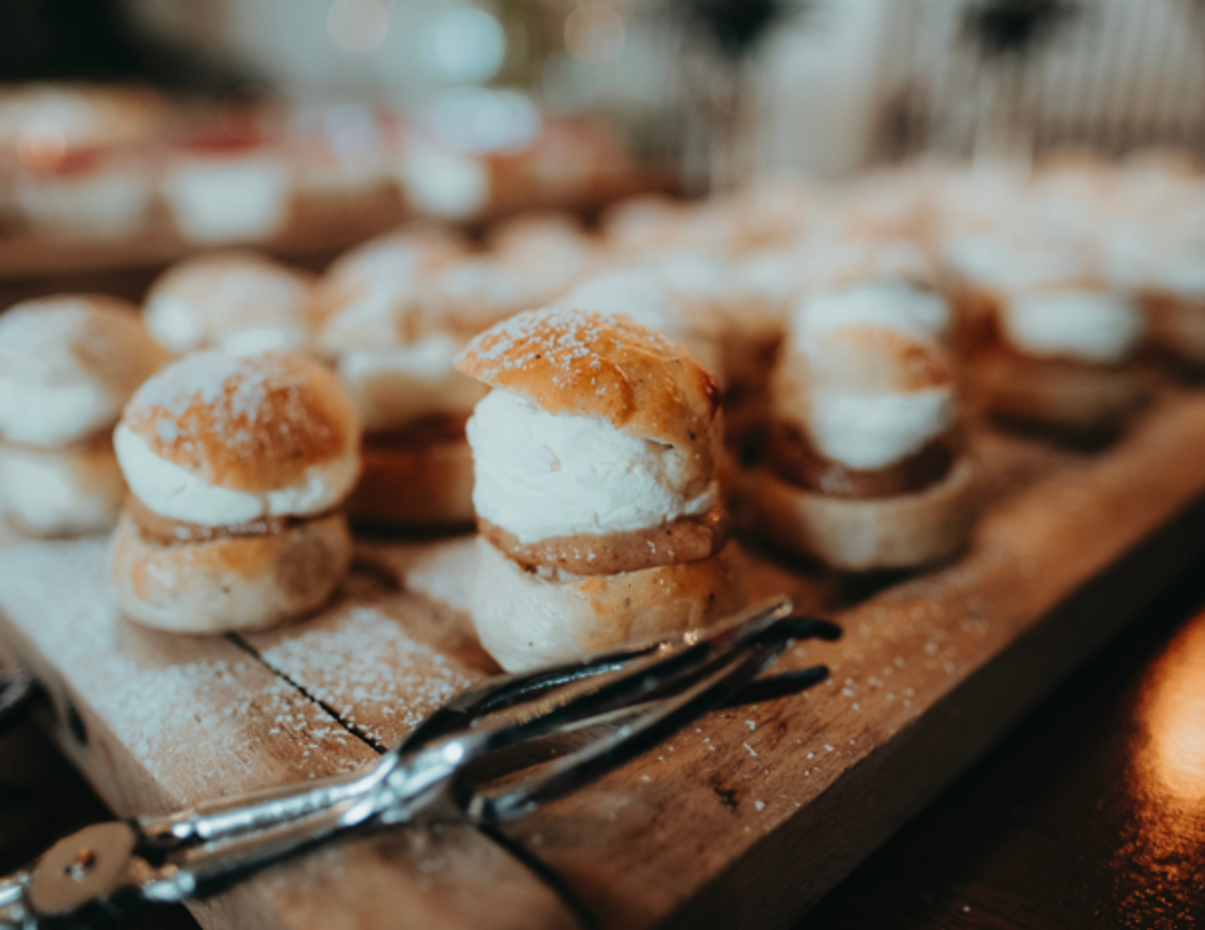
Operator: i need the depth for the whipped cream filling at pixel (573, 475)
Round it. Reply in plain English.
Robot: The whipped cream filling at pixel (573, 475) has a depth from the camera of 9 in.
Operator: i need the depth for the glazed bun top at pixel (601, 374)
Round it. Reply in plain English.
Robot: The glazed bun top at pixel (601, 374) has a depth from the camera of 9 in.
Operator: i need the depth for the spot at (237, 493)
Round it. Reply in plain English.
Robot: The spot at (237, 493) has a depth from the camera of 10 in.
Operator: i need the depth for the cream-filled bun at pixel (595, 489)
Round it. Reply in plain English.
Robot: The cream-filled bun at pixel (595, 489) has a depth from the camera of 9 in.
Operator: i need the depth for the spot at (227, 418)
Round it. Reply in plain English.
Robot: The spot at (227, 418) has a depth from the camera of 10 in.
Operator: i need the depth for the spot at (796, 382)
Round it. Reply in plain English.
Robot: The spot at (796, 382) has a depth from the camera of 12 in.
